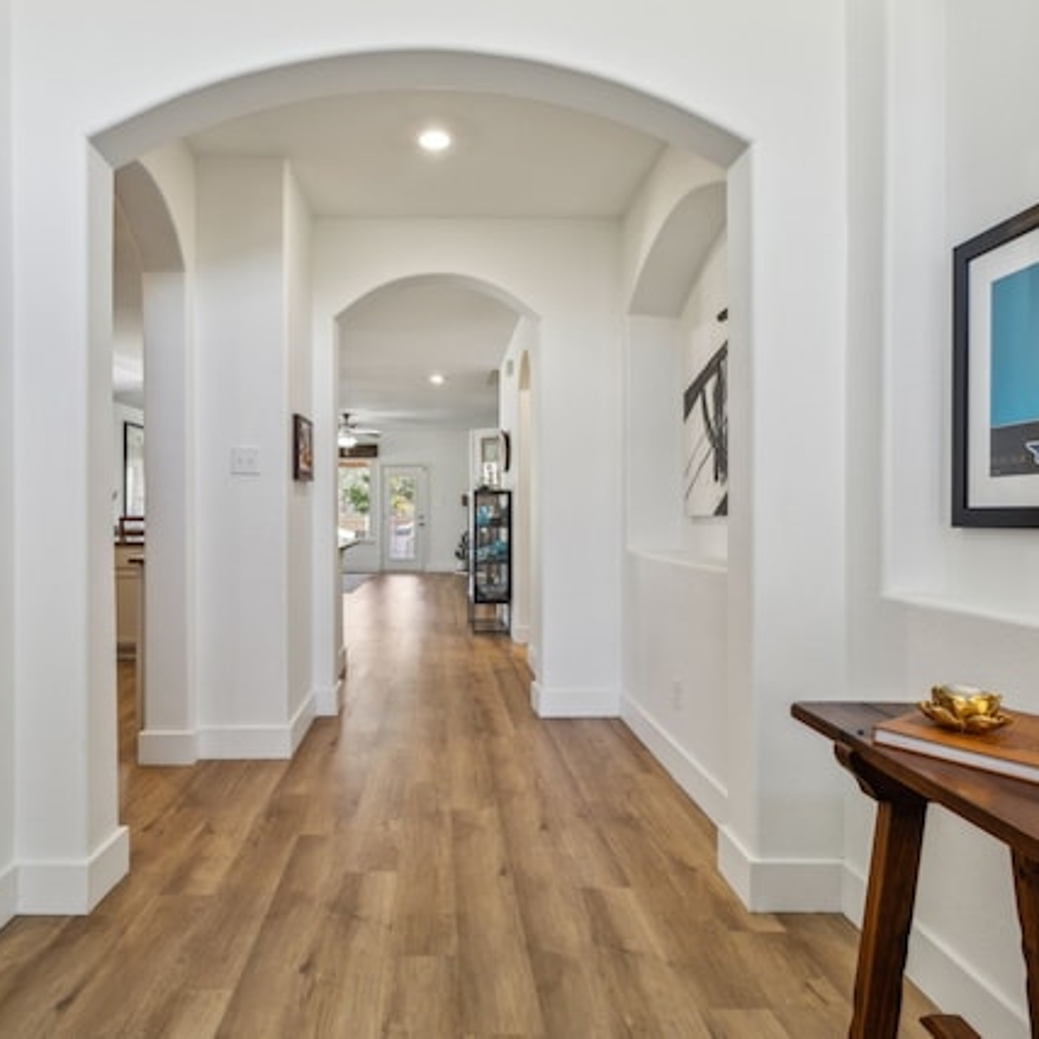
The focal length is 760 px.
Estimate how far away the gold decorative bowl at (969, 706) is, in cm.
107.1
